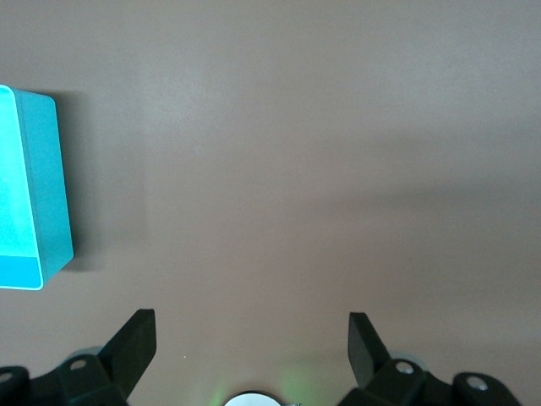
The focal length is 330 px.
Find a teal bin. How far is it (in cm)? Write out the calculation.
Pixel: (36, 247)
Edge pixels: (36, 94), (36, 289)
Apparent size = 289 − 94 = 195 px
Actual size ≈ 32.0 cm
Depth = focal length × actual size ÷ apparent size = 330 × 32.0 ÷ 195 = 54.2 cm
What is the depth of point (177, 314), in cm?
65.5
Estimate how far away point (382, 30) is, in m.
0.516
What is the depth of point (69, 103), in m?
0.557
